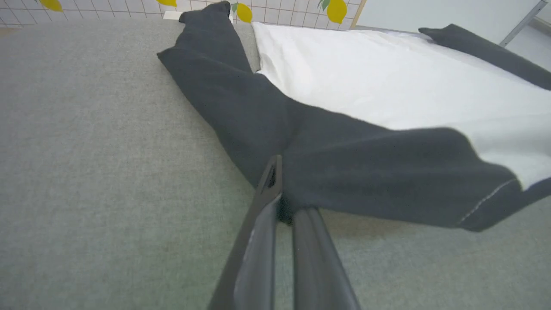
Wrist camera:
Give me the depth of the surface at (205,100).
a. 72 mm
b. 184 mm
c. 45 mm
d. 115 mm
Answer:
b. 184 mm
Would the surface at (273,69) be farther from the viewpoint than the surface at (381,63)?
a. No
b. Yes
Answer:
a. No
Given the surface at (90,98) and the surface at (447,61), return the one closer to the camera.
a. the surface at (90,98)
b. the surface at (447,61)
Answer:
a. the surface at (90,98)
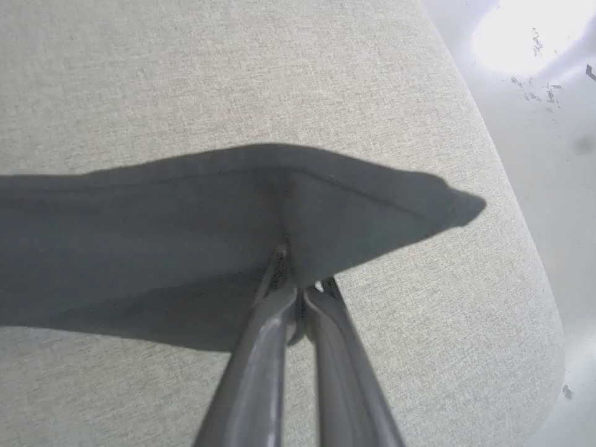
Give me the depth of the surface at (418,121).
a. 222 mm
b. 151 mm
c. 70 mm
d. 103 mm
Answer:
a. 222 mm
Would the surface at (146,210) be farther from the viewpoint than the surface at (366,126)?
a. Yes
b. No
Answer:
b. No
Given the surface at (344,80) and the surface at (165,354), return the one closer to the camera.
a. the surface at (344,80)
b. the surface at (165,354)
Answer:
b. the surface at (165,354)
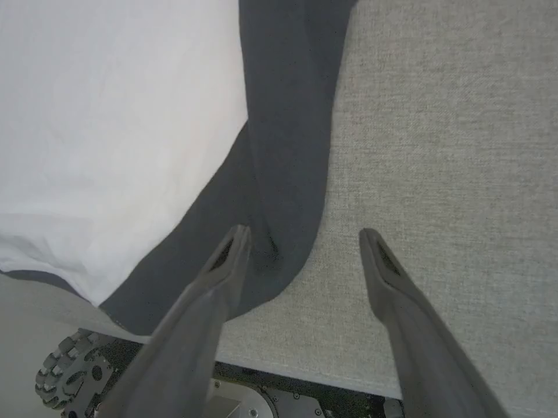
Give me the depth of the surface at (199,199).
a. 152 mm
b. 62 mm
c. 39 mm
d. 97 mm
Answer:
a. 152 mm
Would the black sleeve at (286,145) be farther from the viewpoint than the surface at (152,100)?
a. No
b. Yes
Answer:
a. No
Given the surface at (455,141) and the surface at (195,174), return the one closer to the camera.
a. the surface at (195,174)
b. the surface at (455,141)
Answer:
b. the surface at (455,141)
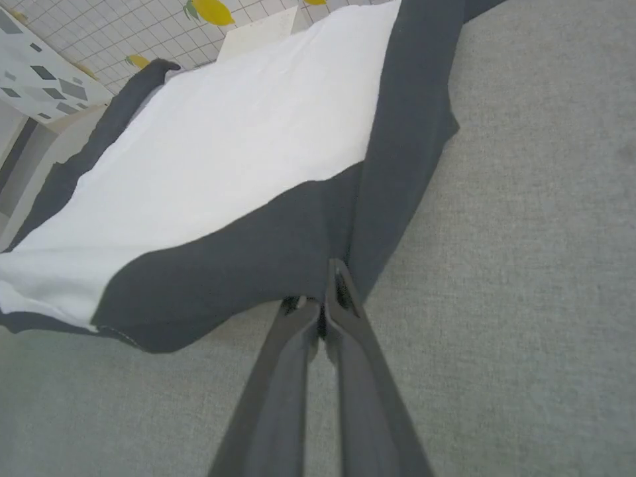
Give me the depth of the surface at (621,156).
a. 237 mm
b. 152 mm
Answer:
b. 152 mm
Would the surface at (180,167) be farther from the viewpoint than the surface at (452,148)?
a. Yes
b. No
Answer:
a. Yes
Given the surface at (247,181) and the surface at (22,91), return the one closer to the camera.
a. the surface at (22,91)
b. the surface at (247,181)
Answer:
b. the surface at (247,181)
